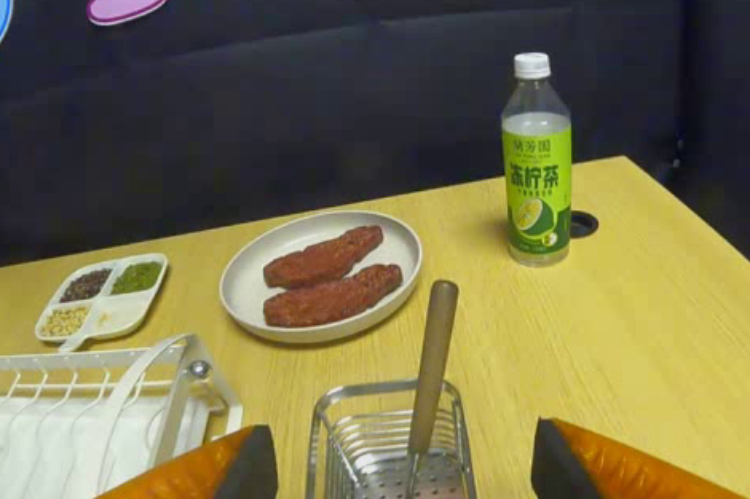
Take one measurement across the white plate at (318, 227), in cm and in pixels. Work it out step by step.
Physical span ≈ 20.3 cm
Edge pixels: (222, 302), (422, 253)
Span in pixels = √((422 - 222)² + (302 - 253)²) = 206 px
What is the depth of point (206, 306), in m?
0.49
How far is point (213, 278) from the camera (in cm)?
54.3
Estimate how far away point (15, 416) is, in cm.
33.8
